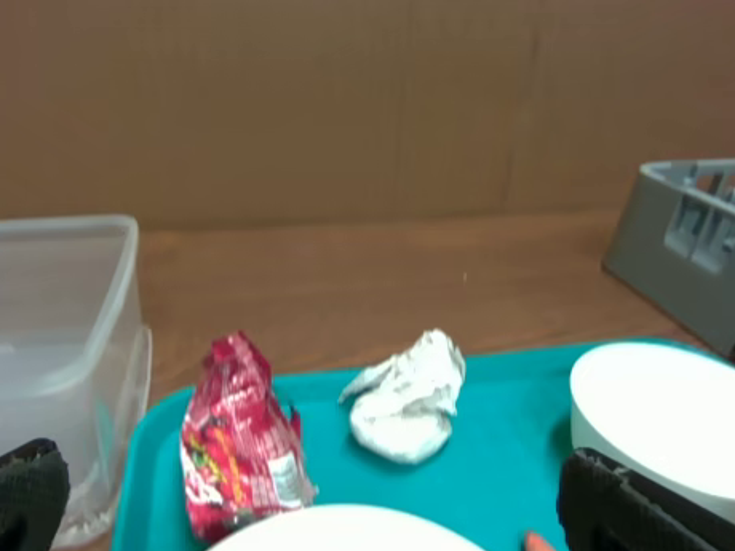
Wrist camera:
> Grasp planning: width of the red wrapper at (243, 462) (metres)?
0.070
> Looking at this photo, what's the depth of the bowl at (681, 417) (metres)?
0.309
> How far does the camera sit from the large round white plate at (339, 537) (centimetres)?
24.4
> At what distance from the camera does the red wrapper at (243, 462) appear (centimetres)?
27.7
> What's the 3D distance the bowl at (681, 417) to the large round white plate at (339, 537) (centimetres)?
22.2
